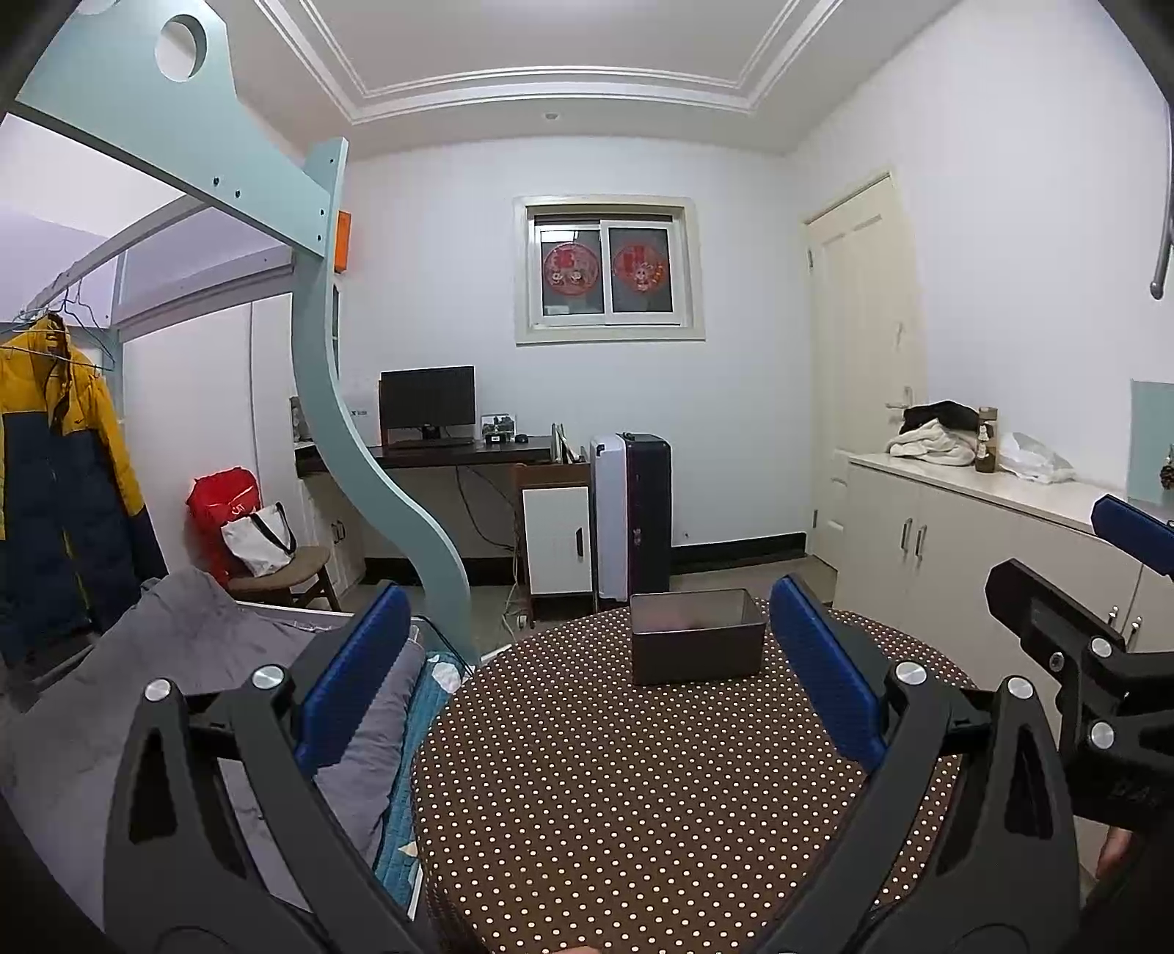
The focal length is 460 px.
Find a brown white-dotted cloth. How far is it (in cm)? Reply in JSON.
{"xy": [585, 806], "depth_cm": 26.6}
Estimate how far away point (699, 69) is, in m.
1.624
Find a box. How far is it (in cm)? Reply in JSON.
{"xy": [687, 637], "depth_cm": 42.0}
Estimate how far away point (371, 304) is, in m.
2.195
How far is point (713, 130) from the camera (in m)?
2.087
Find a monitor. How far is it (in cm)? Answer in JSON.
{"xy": [425, 398], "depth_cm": 219.0}
